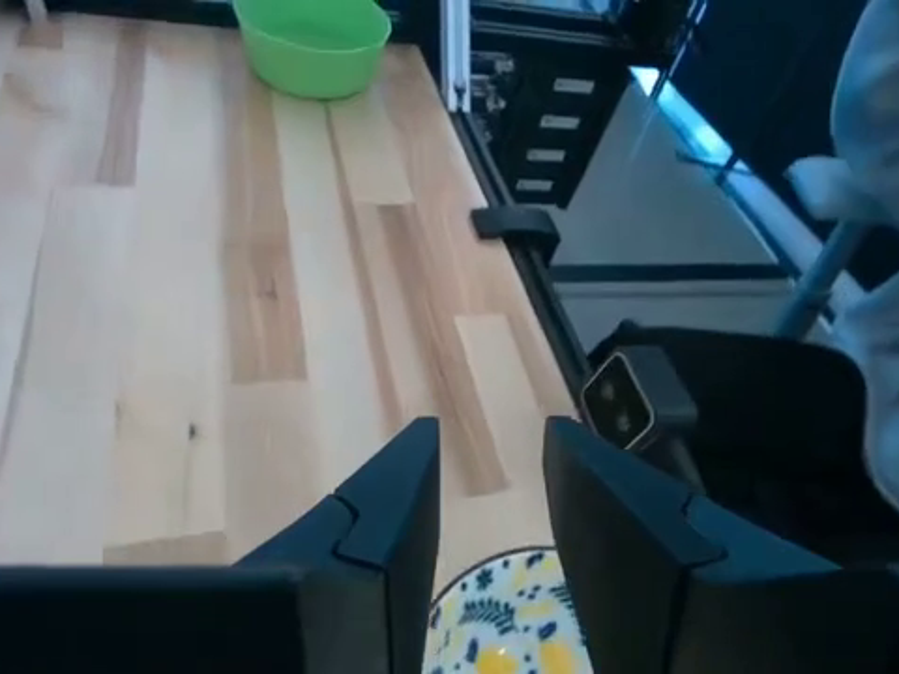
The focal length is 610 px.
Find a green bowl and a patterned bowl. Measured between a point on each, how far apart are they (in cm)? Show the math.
Green bowl: pixel (334, 53), depth ≈ 44.1 cm
Patterned bowl: pixel (504, 630), depth ≈ 22.9 cm
Offset in the image plane ≈ 33.6 cm
Depth offset = 44.1 - 22.9 = 21.2 cm
Distance = sqrt(offset in the image plane^2 + depth offset^2) = sqrt(33.6^2 + 21.2^2) = 39.7 cm
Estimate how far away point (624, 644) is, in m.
0.073
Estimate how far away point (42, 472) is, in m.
0.252
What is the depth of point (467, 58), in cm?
50.8
